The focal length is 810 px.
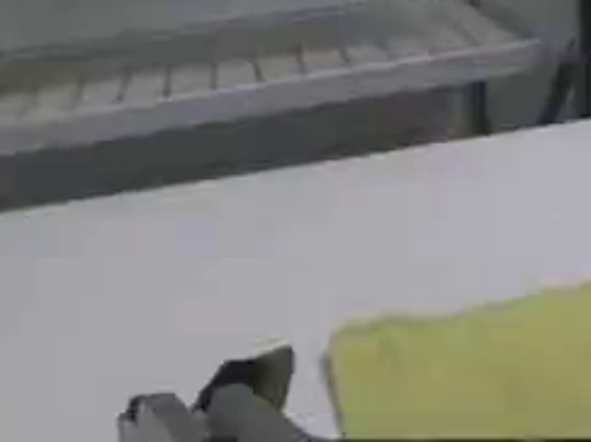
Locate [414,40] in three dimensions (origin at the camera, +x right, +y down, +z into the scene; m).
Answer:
(0.170, -0.256, 1.114)

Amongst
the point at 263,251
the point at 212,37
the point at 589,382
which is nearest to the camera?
the point at 589,382

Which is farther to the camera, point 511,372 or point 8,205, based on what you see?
point 8,205

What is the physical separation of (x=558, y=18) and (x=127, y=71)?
23.45 inches

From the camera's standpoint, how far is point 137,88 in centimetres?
107.0

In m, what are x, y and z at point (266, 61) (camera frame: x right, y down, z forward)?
(-0.037, -0.220, 1.113)

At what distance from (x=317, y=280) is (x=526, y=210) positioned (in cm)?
13.1

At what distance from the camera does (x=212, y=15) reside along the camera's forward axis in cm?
131.4

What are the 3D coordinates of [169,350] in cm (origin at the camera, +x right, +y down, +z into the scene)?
(-5.6, 5.9, 38.6)

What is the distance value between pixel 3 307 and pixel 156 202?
0.124 metres

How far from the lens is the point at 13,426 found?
354 millimetres

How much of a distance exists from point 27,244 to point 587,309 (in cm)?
33.3

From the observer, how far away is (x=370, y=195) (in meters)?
0.500

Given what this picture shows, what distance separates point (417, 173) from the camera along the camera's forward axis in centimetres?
52.0

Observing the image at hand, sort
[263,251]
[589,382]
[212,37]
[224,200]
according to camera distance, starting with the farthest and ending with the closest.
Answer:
[212,37] → [224,200] → [263,251] → [589,382]

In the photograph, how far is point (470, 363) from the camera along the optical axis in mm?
336

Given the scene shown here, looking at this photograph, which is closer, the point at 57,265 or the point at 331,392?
the point at 331,392

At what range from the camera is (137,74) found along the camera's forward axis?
1139 millimetres

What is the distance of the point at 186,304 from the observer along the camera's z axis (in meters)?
0.419

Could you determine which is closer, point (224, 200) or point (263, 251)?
point (263, 251)

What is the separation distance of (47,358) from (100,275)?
7.5 centimetres

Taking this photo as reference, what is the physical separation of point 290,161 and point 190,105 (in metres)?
0.422

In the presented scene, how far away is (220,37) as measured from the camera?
49.17 inches
